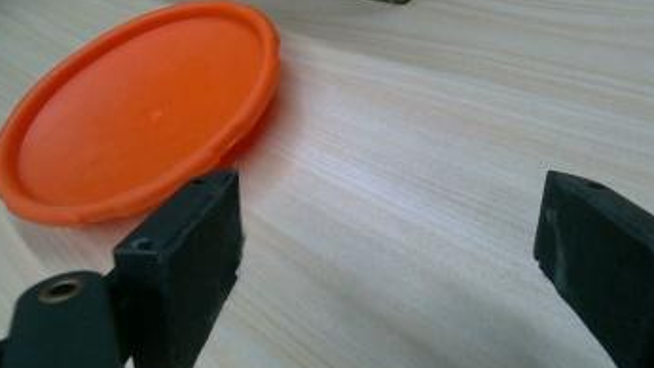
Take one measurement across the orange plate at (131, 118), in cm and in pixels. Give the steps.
Actual size ≈ 14.3 cm
Opposite edges: (4, 201), (272, 26)
Size in pixels = √((272 - 4)² + (201 - 26)²) = 320 px
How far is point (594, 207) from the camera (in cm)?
7.6
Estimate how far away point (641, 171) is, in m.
0.14
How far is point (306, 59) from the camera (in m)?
0.22
